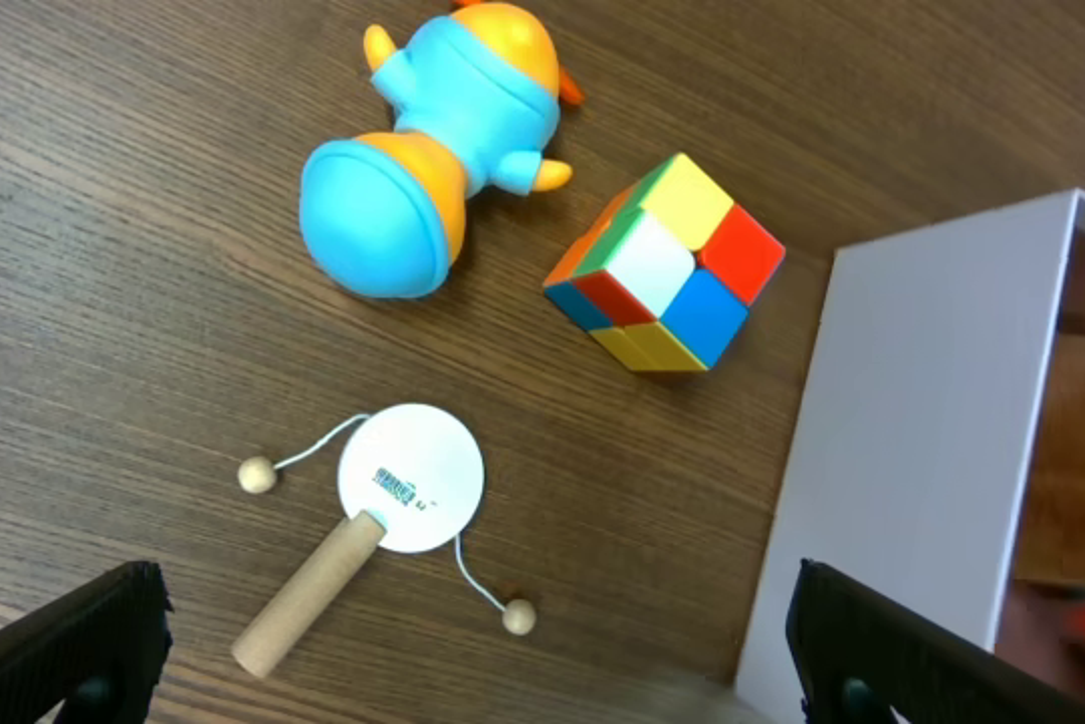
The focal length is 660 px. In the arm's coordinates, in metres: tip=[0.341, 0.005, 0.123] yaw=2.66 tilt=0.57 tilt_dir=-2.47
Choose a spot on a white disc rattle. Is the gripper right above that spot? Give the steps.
White disc rattle: pixel (400, 493)
Going straight down, the gripper lands at: (380, 486)
Offset right in the image ~ 0.006 m
Offset up in the image ~ -0.003 m
Image right, in the arm's axes = (cos(yaw), sin(yaw)) = (cos(2.66), sin(2.66)) = (-0.886, 0.463)
Image up, in the arm's axes = (-sin(yaw), cos(yaw)) = (-0.463, -0.886)
Move = offset right * image right + offset up * image up = 0.006 * (-0.886, 0.463) + (-0.003) * (-0.463, -0.886) = (-0.004, 0.005) m
Target = tip + move = (0.341, 0.005) + (-0.004, 0.005) = (0.337, 0.010) m
Distance to move = sqrt((-0.004)**2 + 0.005**2) = 0.006 m
Lined up (within 0.02 m)? 0.006 < 0.02, so yes
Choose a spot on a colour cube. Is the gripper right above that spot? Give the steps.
Colour cube: pixel (666, 266)
Going straight down, the gripper lands at: (380, 486)
Offset right in the image ~ 0.081 m
Offset up in the image ~ 0.071 m
Image right, in the arm's axes = (cos(yaw), sin(yaw)) = (cos(2.66), sin(2.66)) = (-0.886, 0.463)
Image up, in the arm's axes = (-sin(yaw), cos(yaw)) = (-0.463, -0.886)
Move = offset right * image right + offset up * image up = 0.081 * (-0.886, 0.463) + 0.071 * (-0.463, -0.886) = (-0.105, -0.025) m
Target = tip + move = (0.341, 0.005) + (-0.105, -0.025) = (0.236, -0.020) m
Distance to move = sqrt((-0.105)**2 + (-0.025)**2) = 0.108 m
Lined up (within 0.02 m)? 0.108 >= 0.02, so no
